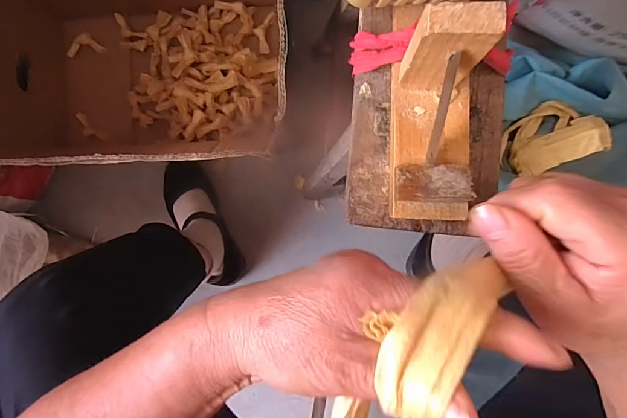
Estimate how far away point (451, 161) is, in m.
0.232
